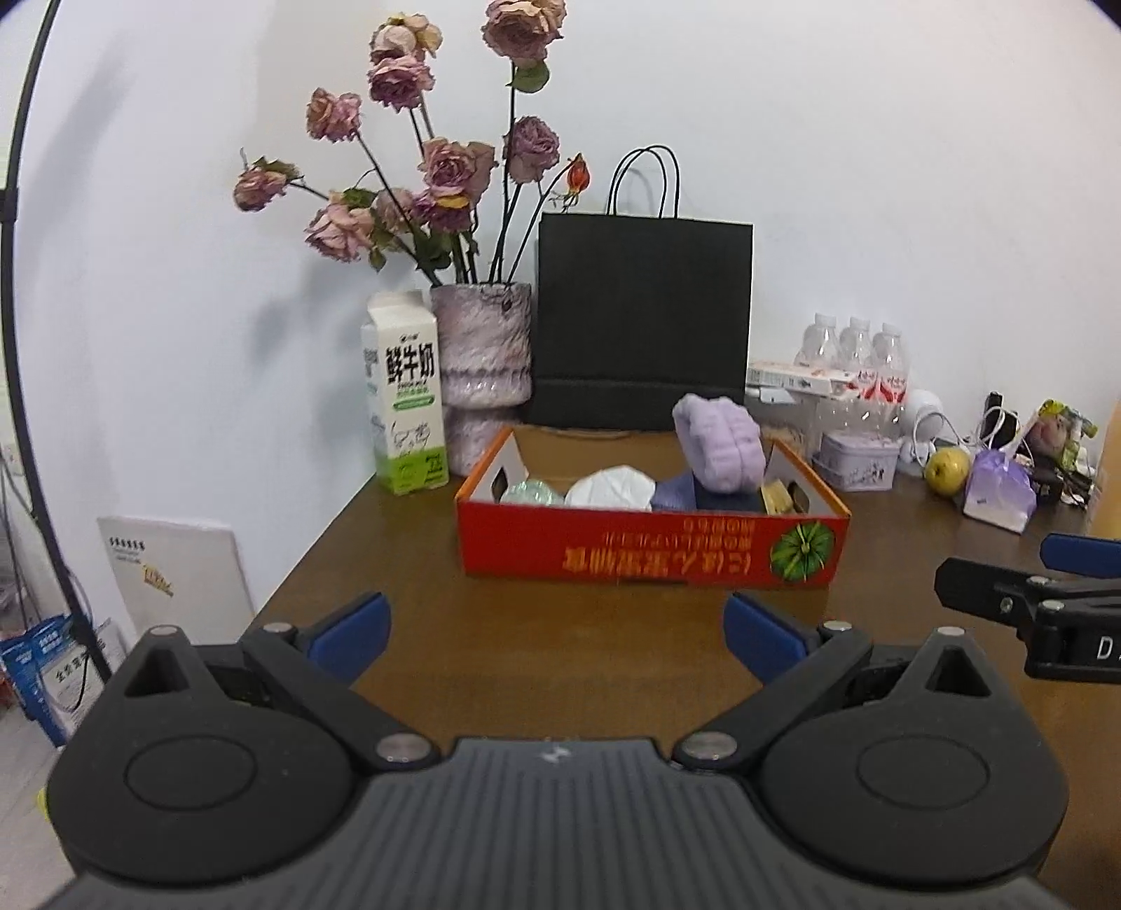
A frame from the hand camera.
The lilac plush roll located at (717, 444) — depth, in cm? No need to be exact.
Estimated at 40 centimeters.
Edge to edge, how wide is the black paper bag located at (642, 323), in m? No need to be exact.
Around 0.26 meters, I'd say.
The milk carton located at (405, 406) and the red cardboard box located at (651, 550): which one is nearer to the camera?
Closer: the red cardboard box
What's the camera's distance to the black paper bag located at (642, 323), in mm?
Depth: 590 millimeters.
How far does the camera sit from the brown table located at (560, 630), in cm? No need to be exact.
37 centimeters from the camera.
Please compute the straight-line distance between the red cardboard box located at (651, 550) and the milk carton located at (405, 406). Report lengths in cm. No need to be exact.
Roughly 33 centimeters.
